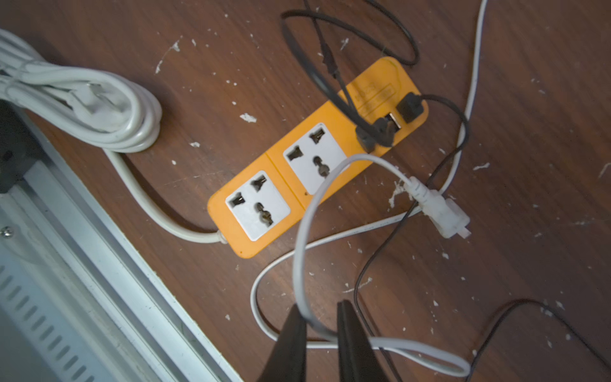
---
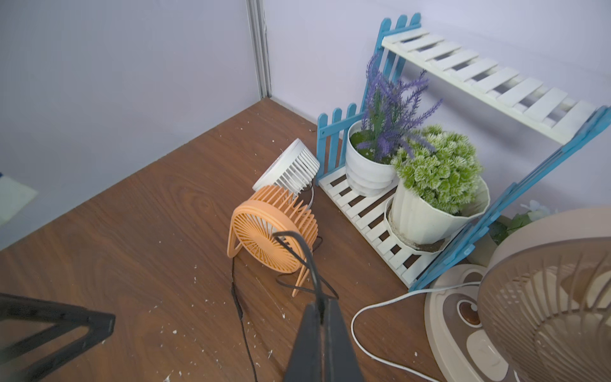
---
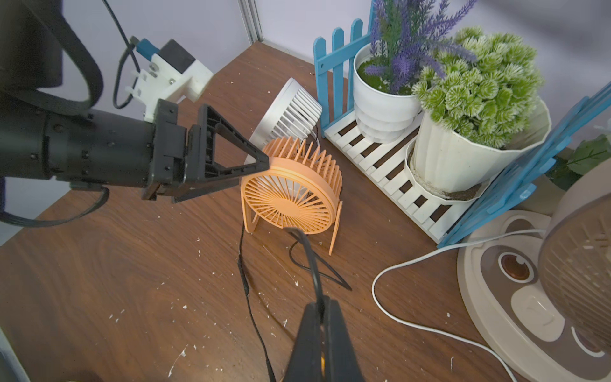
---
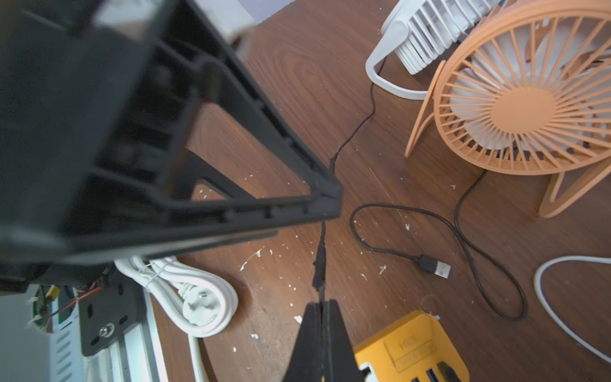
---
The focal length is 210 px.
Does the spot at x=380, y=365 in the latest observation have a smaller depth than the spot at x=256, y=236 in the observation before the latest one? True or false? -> true
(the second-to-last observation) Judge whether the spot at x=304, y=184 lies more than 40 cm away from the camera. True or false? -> false
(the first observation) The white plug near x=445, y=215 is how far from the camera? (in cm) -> 14.4 cm
